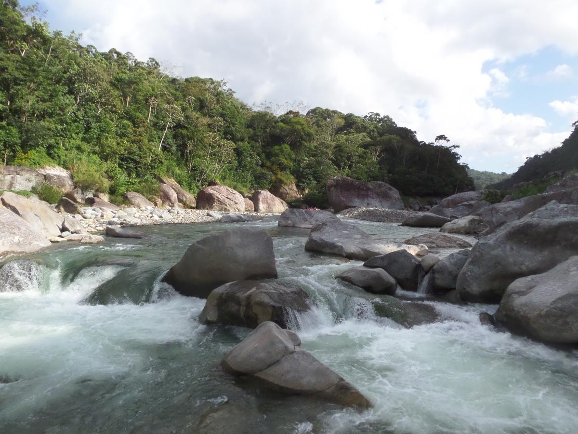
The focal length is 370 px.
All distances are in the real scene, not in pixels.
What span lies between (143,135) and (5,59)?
34.7ft

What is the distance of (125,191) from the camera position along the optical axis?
2594 centimetres

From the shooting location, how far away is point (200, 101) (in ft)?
144

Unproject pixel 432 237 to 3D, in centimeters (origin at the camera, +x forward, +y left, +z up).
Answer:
(1346, -525, -75)

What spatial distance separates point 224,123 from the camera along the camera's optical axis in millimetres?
41031

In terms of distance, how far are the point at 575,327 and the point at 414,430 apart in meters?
3.68

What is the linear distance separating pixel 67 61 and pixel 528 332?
33.7 meters

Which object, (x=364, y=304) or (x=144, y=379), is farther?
(x=364, y=304)

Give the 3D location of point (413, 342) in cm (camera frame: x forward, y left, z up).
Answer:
(651, -221, -222)

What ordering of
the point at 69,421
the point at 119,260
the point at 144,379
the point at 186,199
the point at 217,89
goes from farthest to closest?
the point at 217,89, the point at 186,199, the point at 119,260, the point at 144,379, the point at 69,421

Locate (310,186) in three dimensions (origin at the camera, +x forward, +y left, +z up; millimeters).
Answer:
(44906, -2678, 3679)

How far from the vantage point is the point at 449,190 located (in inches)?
1859

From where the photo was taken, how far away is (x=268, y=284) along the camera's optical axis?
24.9 ft

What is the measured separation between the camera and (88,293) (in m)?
8.96

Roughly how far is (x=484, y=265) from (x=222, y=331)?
569cm

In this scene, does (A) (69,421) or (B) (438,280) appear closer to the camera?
(A) (69,421)

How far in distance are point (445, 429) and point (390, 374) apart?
1.25 m

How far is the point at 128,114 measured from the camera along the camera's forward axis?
32.5 m

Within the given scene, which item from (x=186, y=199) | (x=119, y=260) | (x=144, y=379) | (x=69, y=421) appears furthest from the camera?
(x=186, y=199)

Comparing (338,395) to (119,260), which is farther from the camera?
(119,260)

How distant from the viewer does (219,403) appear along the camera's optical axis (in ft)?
14.7

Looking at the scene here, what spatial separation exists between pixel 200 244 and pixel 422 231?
1528 centimetres

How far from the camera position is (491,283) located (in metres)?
7.88
